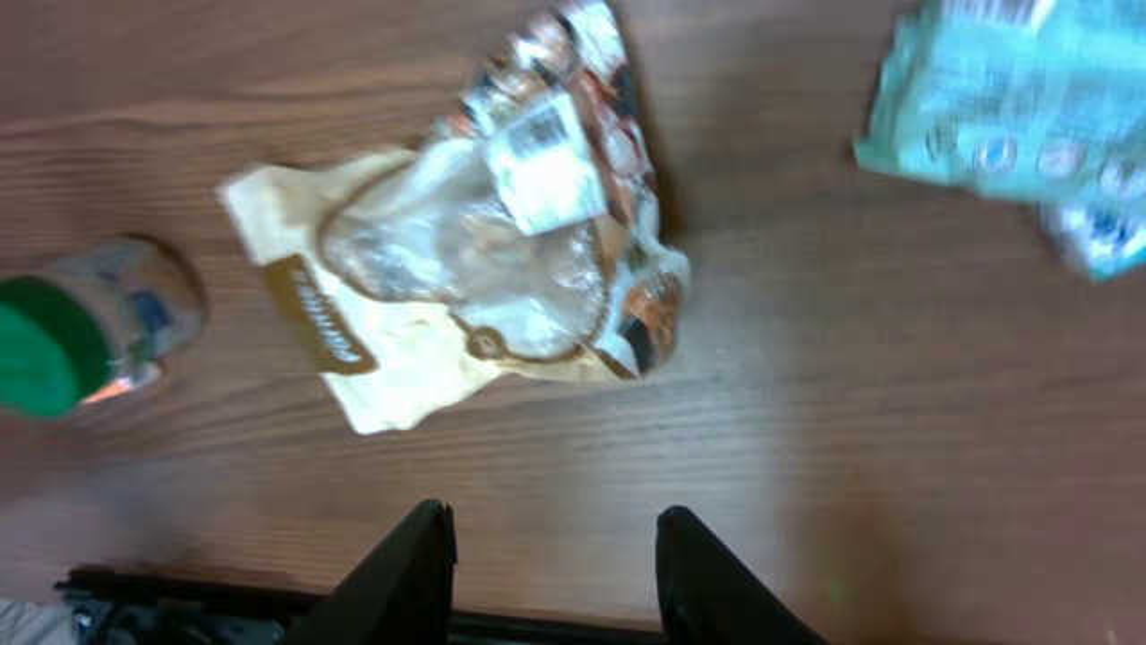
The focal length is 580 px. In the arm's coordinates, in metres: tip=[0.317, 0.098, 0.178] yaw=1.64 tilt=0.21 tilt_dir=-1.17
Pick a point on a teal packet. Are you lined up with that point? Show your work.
Teal packet: at (1009, 115)
Spot straight below the gripper: (650, 216)
Gap right in the picture ≈ 0.112 m
Gap up in the picture ≈ 0.046 m
Picture right, in the arm's axes = (cos(yaw), sin(yaw)) = (cos(1.64), sin(1.64)) = (-0.069, 0.998)
Picture up, in the arm's axes = (-sin(yaw), cos(yaw)) = (-0.998, -0.069)
Move = gap right × picture right + gap up × picture up = 0.112 × (-0.069, 0.998) + 0.046 × (-0.998, -0.069) = (-0.054, 0.109) m
New position = tip + move = (0.317, 0.098) + (-0.054, 0.109) = (0.263, 0.207) m
Distance to move = √((-0.054)² + 0.109²) = 0.122 m
Lined up (within 0.02 m)? 0.122 ≥ 0.02, so no
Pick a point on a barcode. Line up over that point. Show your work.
Barcode: at (539, 133)
Spot straight below the gripper: (650, 216)
Gap right in the picture ≈ -0.045 m
Gap up in the picture ≈ 0.031 m
Picture right, in the arm's axes = (cos(yaw), sin(yaw)) = (cos(1.64), sin(1.64)) = (-0.069, 0.998)
Picture up, in the arm's axes = (-sin(yaw), cos(yaw)) = (-0.998, -0.069)
Move = gap right × picture right + gap up × picture up = -0.045 × (-0.069, 0.998) + 0.031 × (-0.998, -0.069) = (-0.028, -0.047) m
New position = tip + move = (0.317, 0.098) + (-0.028, -0.047) = (0.289, 0.051) m
Distance to move = √((-0.028)² + (-0.047)²) = 0.055 m
Already lined up (within 0.02 m)? 0.055 ≥ 0.02, so no
